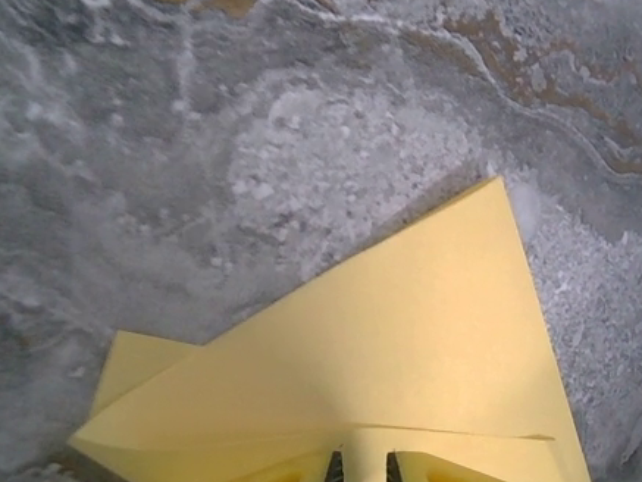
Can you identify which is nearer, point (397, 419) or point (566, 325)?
point (397, 419)

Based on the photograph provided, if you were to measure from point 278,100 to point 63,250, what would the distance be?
0.124ft

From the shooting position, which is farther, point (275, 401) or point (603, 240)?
point (603, 240)

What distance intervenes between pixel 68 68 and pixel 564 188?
0.10 m

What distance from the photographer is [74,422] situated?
7.4 cm

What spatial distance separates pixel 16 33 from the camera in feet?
0.23

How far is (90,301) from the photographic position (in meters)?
0.07

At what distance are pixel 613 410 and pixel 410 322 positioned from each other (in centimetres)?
7.2

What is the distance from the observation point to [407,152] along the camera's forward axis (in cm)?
10.3

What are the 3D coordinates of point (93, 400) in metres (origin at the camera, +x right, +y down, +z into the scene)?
(-0.029, 0.021, 0.075)

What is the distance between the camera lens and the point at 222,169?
8.5 centimetres

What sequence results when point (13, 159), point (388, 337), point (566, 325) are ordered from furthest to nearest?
point (566, 325) → point (388, 337) → point (13, 159)

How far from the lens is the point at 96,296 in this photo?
7.6 centimetres

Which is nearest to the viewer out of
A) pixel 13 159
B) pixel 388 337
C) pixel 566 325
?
pixel 13 159

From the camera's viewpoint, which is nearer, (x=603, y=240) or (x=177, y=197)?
(x=177, y=197)

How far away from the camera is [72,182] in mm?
75

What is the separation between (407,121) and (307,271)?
3.3cm

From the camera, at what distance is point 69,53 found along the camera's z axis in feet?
0.24

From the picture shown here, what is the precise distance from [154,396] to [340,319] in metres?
0.03

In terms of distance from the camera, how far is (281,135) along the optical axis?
9.0 centimetres

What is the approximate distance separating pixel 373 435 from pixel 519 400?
3.8cm

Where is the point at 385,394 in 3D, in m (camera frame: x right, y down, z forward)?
(0.011, 0.027, 0.100)

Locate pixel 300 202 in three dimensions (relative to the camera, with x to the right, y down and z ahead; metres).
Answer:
(-0.003, -0.006, 0.092)
